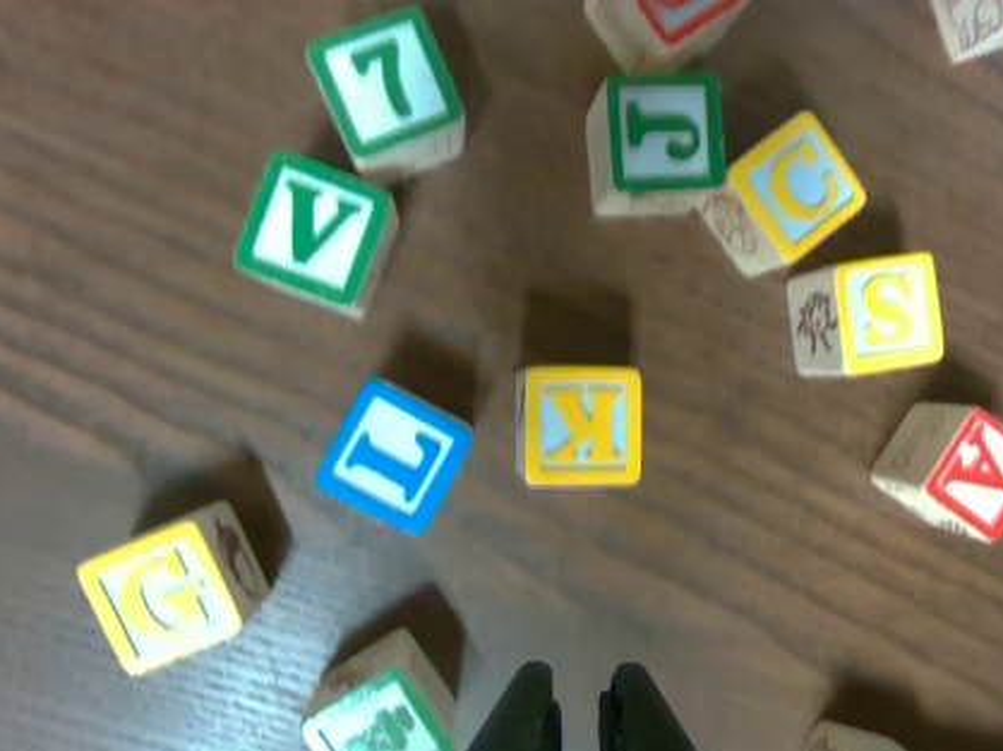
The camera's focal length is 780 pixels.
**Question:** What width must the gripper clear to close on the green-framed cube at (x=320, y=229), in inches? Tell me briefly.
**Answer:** 1.3 inches or so.

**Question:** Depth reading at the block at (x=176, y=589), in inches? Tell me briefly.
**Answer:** 7.3 inches or so.

